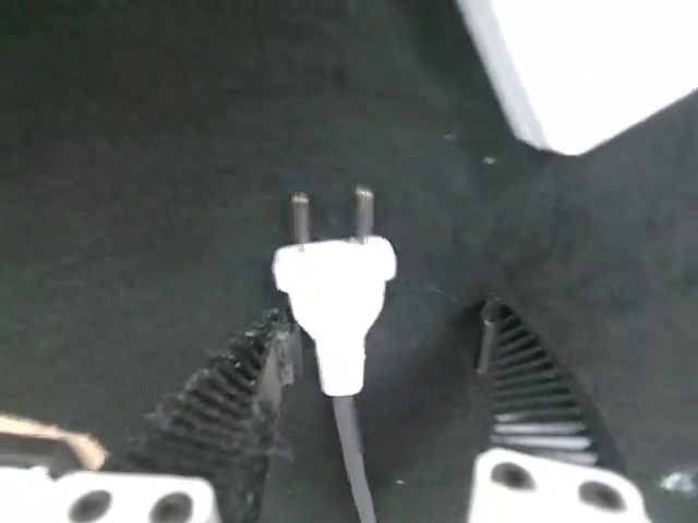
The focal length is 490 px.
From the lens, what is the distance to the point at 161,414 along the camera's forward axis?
8.9cm

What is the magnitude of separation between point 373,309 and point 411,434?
0.043 metres

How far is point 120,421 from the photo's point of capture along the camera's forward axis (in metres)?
0.122

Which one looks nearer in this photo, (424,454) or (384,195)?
(384,195)

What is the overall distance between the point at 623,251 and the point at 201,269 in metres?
0.100

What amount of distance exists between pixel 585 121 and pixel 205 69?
7.0 centimetres

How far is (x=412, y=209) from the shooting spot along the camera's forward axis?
0.363ft

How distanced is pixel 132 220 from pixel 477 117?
7.6 centimetres

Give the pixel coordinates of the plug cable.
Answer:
[351, 447]

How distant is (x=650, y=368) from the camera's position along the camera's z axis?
0.135m

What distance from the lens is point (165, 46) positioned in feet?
0.305

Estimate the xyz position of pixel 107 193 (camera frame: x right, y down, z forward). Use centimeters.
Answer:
(-4.8, -1.2, 10.2)

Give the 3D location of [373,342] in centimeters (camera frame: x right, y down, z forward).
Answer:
(0.8, 2.2, 12.2)

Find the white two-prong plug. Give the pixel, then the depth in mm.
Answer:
[333, 289], 109 mm

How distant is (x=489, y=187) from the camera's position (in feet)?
0.363

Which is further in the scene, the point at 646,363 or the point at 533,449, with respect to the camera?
the point at 646,363

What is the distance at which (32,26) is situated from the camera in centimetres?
8.9

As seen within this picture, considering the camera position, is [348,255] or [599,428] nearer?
[599,428]

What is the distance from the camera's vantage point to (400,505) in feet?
0.467
